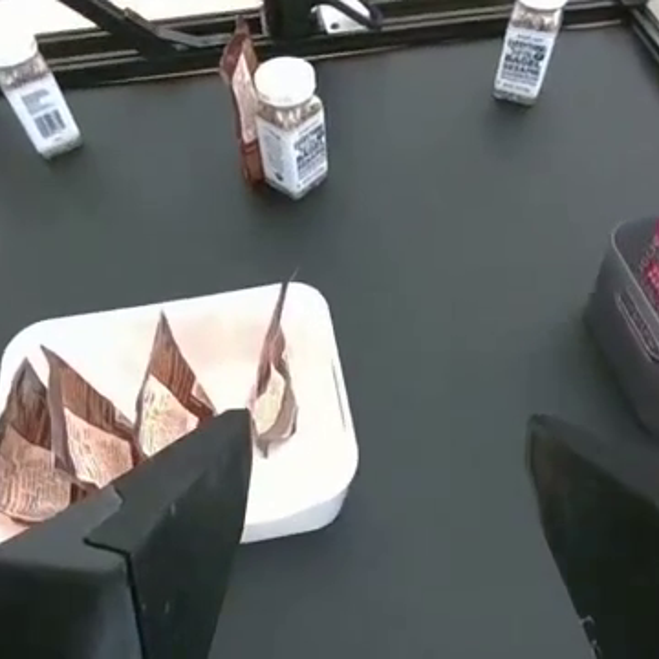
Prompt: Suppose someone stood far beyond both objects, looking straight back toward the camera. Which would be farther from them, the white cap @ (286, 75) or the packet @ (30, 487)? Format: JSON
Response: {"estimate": "the packet"}

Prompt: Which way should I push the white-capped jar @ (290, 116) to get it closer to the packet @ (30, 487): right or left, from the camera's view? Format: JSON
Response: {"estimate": "left"}

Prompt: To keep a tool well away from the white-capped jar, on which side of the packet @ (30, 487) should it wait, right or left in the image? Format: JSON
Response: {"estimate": "left"}

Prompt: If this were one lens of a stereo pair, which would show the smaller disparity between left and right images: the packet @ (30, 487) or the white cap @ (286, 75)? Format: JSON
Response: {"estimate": "the white cap"}

